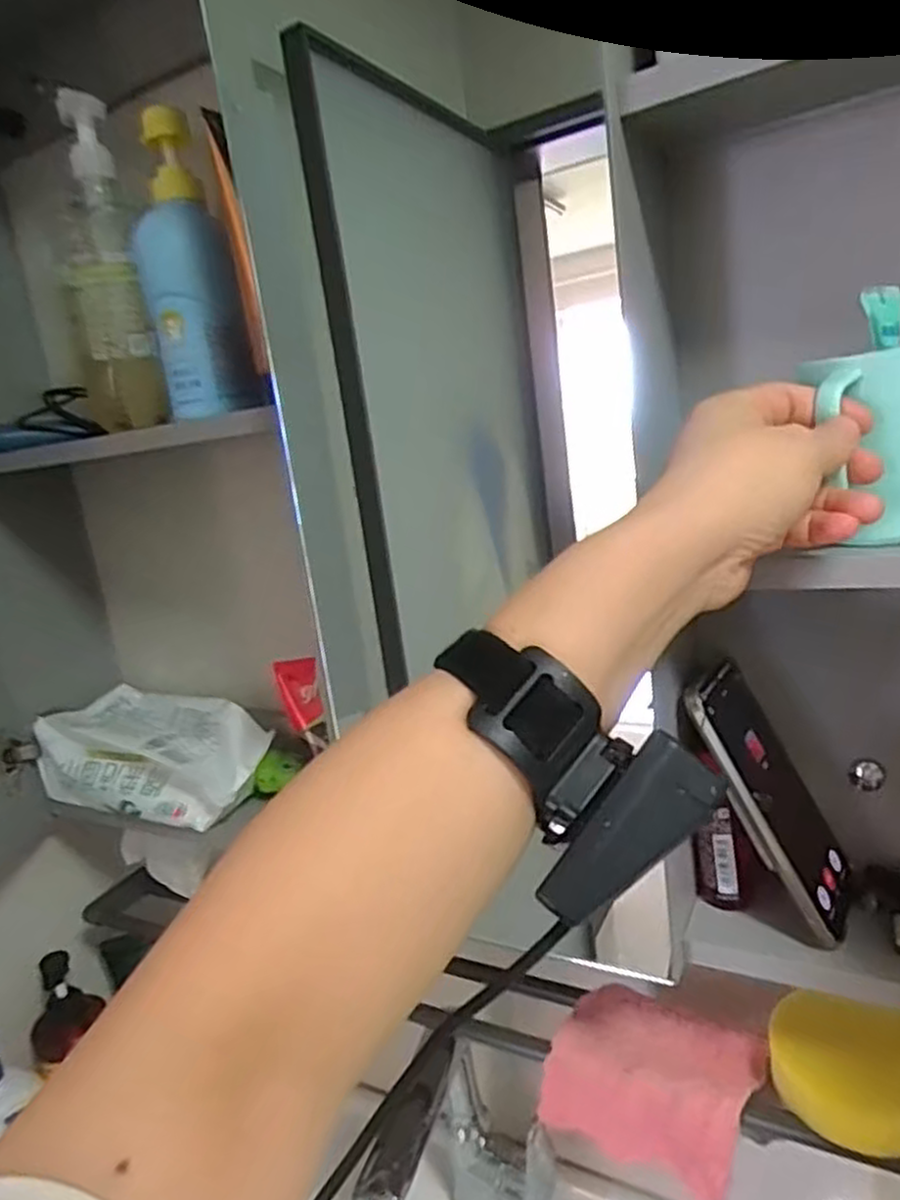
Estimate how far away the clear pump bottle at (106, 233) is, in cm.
60.2
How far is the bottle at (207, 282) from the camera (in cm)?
58.6
